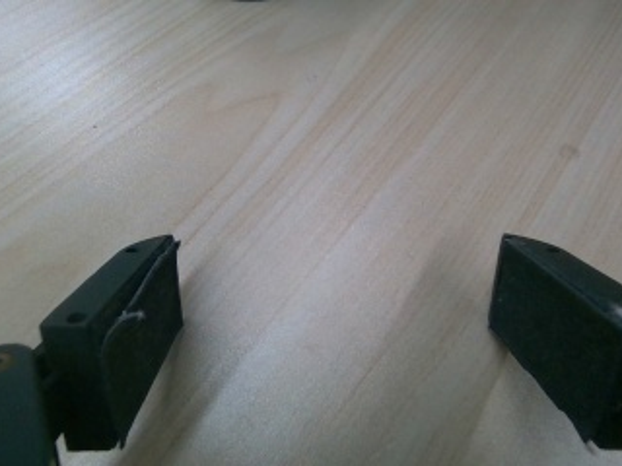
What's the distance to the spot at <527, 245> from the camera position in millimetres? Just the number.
86
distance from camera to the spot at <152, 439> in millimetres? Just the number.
93
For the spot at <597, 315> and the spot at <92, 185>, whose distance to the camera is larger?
spot at <92, 185>
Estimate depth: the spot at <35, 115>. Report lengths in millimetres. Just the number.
136
